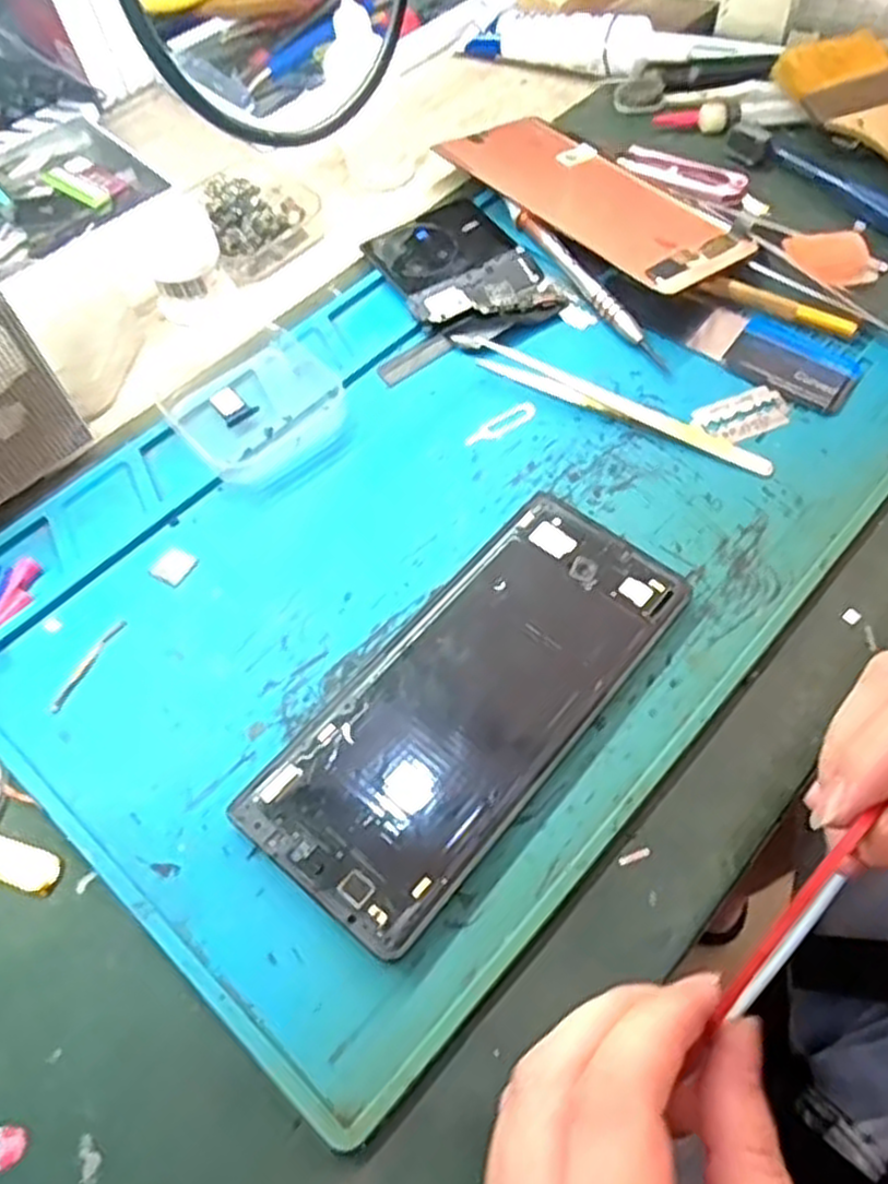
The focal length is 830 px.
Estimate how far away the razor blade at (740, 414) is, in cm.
35.1
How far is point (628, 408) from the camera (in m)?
0.349
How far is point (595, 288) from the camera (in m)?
0.383
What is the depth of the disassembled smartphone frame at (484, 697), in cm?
28.6
